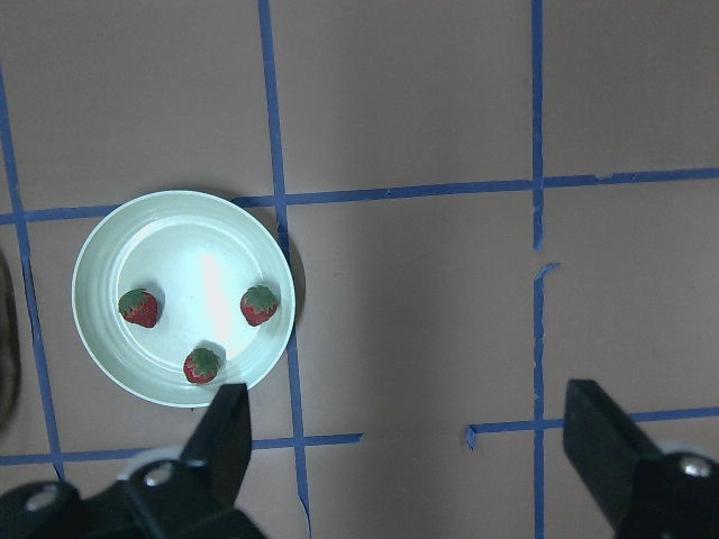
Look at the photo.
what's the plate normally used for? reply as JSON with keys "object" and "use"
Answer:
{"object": "plate", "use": "holding and serving food"}
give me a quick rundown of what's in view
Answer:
A pale plate holding three strawberries sits on a brownish-grey surface marked with a grid of blue tape. Two dark gripper fingers show at the bottom corners, and part of a dark curved object is visible at the left edge.
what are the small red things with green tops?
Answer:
strawberries
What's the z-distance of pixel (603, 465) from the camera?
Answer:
Roughly 0.121 m
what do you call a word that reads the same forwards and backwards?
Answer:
a palindrome
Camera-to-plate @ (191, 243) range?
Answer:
Roughly 0.481 m
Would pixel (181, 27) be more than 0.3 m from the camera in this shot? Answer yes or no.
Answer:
Yes
